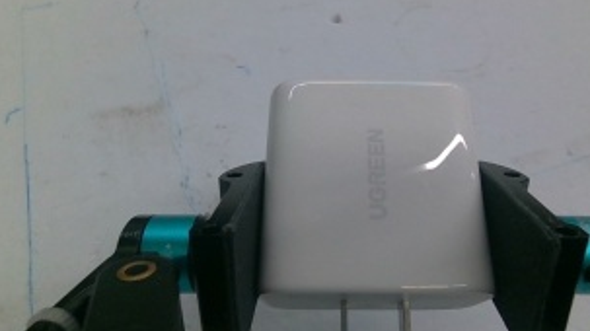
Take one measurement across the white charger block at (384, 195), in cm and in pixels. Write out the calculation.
True size ≈ 4.8 cm
Edge pixels: (265, 195), (479, 195)
Size in pixels = 479 - 265 = 214 px
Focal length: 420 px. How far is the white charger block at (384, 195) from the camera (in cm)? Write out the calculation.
Distance = focal length × true size / size in pixels = 420 × 4.8 / 214 = 9.4 cm
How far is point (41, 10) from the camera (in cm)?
20.2
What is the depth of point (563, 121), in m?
0.191
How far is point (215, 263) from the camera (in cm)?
7.5
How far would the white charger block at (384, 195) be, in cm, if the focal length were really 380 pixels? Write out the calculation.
Distance = focal length × true size / size in pixels = 380 × 4.8 / 214 = 8.5 cm
